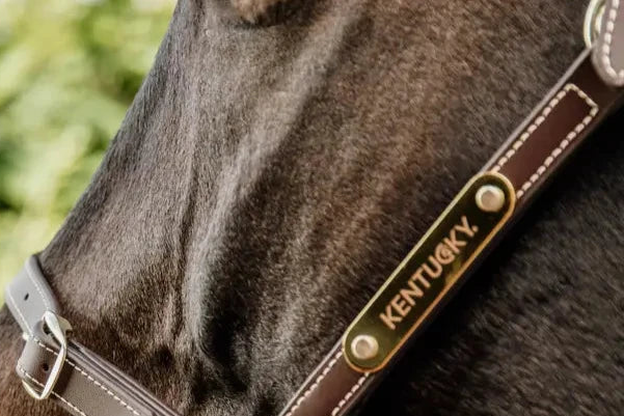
How much distance separates the camera from the brass hardware located at (430, 271)?
92.4 cm.
What is the depth value of the spot at pixel (235, 254)?
97.2 cm.
Camera-to-spot at pixel (469, 176) range?
91.8 cm.
how far the brass hardware located at (430, 271) from the spot at pixel (263, 307)
8.1 cm.
Estimate the distance between the camera and the spot at pixel (205, 329).
99.3 cm.
What distance is there between the spot at pixel (235, 254) and the spot at pixel (205, 329)?
3.9 cm.
How far away does the spot at pixel (263, 307) sit from the point where this was shot?
97.2 cm.
